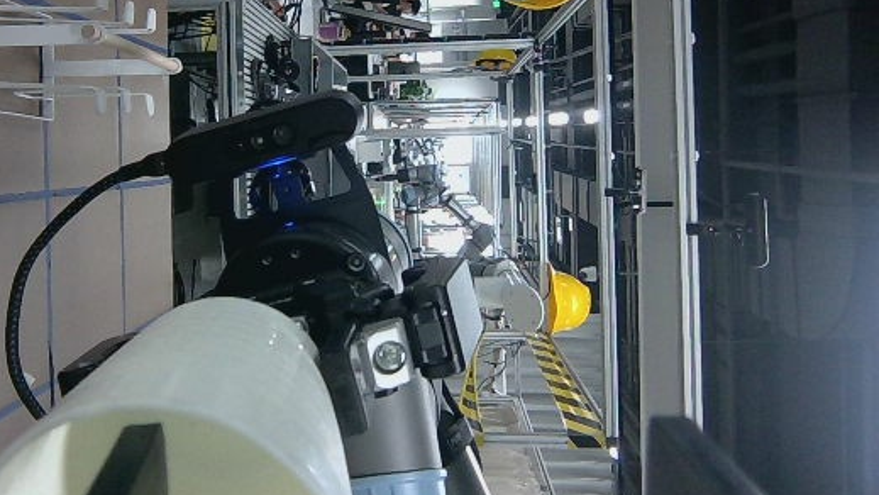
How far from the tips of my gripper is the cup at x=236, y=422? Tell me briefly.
The cup at x=236, y=422 is 41 millimetres away.

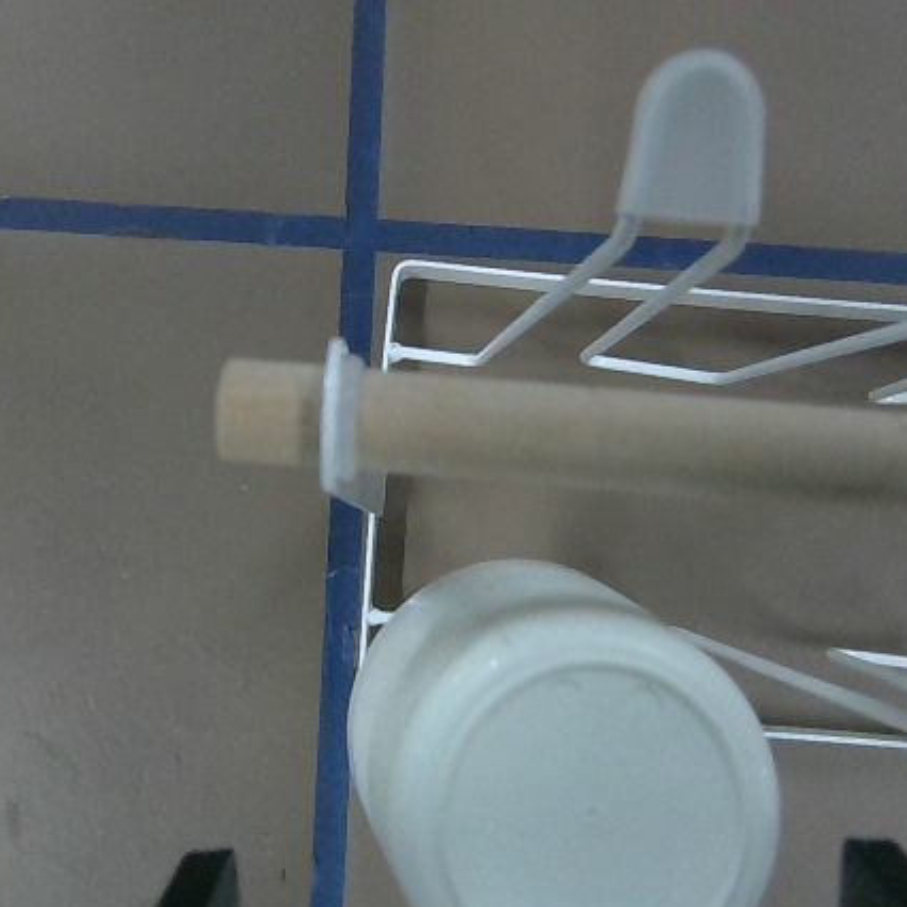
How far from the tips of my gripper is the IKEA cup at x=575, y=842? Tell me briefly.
The IKEA cup at x=575, y=842 is 26 millimetres away.

